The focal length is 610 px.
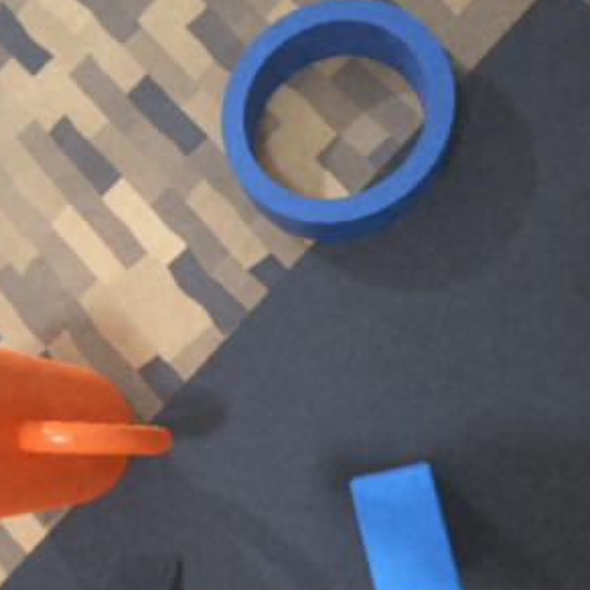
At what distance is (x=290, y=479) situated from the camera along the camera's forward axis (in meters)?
0.257

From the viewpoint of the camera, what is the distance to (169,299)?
0.287 metres

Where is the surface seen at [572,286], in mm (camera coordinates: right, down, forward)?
(112, -1, 260)

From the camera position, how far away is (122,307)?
0.290 m

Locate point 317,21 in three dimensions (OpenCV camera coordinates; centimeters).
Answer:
(0.8, -11.0, 27.9)

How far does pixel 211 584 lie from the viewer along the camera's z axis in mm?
250

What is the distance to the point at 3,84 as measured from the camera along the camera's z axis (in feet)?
1.079

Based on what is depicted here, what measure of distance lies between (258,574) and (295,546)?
2.1cm

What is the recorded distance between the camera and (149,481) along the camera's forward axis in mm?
266

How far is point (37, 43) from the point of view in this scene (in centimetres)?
33.1

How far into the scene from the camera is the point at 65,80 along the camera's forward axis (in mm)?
323
